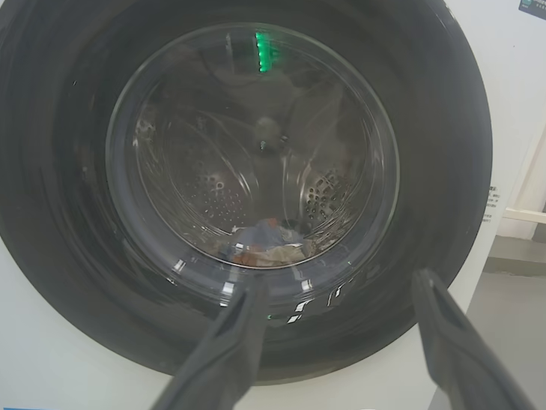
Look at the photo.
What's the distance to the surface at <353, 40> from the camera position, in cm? About 33.7 cm.
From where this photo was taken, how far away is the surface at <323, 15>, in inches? About 13.0 in.
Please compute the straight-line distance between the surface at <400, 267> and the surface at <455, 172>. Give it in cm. About 12.7 cm.
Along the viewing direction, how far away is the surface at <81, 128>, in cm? About 38.3 cm.
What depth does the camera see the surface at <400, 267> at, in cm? About 40.7 cm.
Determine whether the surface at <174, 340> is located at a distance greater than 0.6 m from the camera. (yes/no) No.
